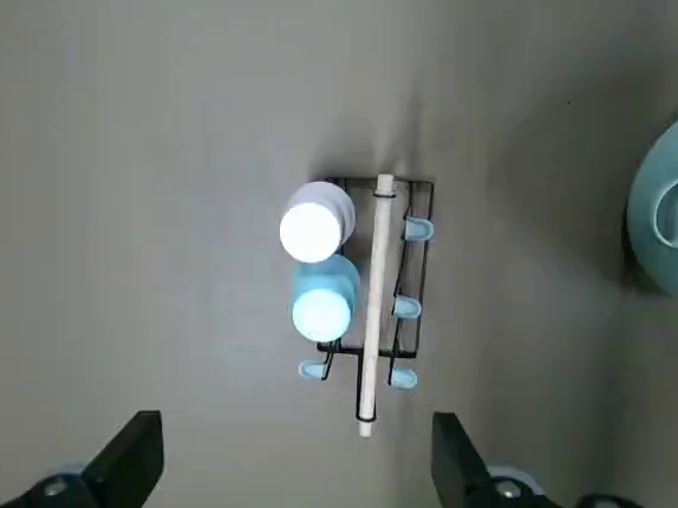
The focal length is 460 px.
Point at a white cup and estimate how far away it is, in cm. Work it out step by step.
Position in the image: (319, 223)
Edges: (291, 197), (339, 245)
Span in the image = sqrt((339 - 291)^2 + (245 - 197)^2) = 68 px
Actual span: about 6.3 cm
Depth = focal length * actual span / span in the image = 460 * 6.3 / 68 = 42.6 cm
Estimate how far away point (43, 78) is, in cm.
55.8
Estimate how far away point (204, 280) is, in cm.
60.5
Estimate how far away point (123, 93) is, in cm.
55.7
